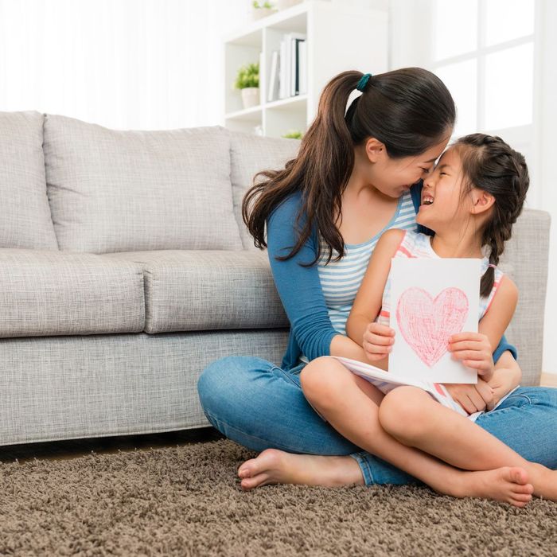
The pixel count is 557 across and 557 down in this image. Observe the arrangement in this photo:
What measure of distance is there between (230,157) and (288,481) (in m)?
1.41

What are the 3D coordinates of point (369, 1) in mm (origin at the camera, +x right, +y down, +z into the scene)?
(454, -1382, 3633)

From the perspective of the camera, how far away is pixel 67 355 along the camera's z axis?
1.51 metres

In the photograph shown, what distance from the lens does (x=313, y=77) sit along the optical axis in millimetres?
3332

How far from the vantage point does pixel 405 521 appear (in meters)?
1.05

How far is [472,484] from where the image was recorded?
3.72 ft

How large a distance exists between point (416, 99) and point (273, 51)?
101 inches

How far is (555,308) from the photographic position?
9.10 ft

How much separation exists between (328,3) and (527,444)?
2654 millimetres

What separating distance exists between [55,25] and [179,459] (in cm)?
321

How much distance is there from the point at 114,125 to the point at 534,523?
11.6 ft

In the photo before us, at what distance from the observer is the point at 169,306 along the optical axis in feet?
5.18

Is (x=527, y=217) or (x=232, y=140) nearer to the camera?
(x=527, y=217)

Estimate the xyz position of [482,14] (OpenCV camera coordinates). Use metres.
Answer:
(0.88, -1.13, 3.13)

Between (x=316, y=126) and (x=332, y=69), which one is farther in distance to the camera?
(x=332, y=69)

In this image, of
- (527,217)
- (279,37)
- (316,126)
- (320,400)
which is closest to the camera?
(320,400)

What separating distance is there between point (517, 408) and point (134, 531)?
0.68 m

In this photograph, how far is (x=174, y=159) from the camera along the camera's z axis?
2.23 m

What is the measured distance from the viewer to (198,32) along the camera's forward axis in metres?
4.32

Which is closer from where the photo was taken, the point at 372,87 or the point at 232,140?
the point at 372,87

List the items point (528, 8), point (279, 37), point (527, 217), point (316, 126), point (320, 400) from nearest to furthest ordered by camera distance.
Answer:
point (320, 400), point (316, 126), point (527, 217), point (528, 8), point (279, 37)

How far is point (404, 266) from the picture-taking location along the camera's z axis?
4.03ft

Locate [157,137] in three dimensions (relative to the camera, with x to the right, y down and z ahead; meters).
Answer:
(-0.38, -0.44, 2.29)
